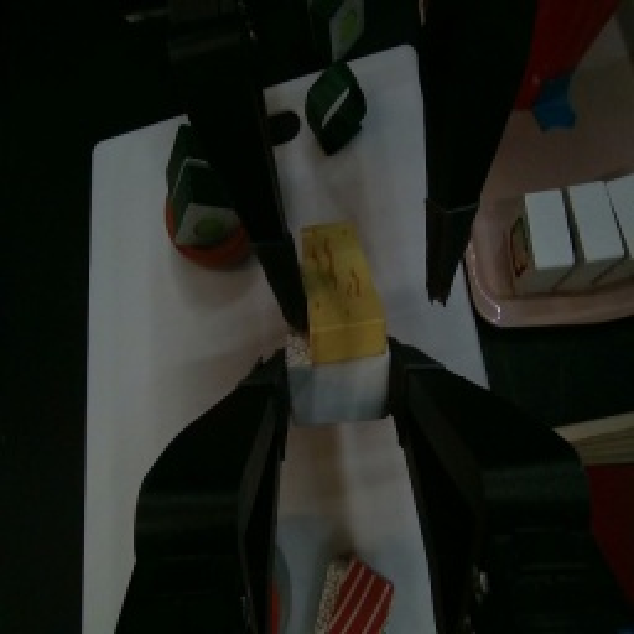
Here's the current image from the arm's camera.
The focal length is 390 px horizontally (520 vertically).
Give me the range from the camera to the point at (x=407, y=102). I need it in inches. around 10.0 inches
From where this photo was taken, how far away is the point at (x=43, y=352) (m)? around 0.254 metres
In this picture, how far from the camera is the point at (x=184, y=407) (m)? around 0.232 metres
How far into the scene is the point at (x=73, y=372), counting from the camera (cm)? around 24.8 centimetres
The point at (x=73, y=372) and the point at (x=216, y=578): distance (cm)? around 22.7 centimetres
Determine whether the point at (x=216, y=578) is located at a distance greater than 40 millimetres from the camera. yes
